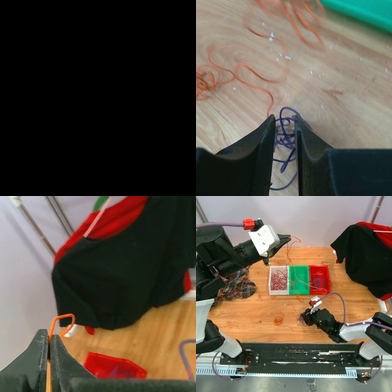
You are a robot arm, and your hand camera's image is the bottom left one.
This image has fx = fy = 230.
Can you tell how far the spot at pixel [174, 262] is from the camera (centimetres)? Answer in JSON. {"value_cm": 74.0}
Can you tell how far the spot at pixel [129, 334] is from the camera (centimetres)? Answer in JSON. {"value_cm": 84.8}
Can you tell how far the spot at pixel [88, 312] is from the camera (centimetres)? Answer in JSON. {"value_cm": 68.8}
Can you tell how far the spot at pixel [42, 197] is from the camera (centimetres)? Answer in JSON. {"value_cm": 86.8}
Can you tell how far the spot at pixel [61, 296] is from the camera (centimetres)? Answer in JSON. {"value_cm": 63.9}
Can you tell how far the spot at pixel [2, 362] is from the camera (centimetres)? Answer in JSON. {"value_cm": 75.2}
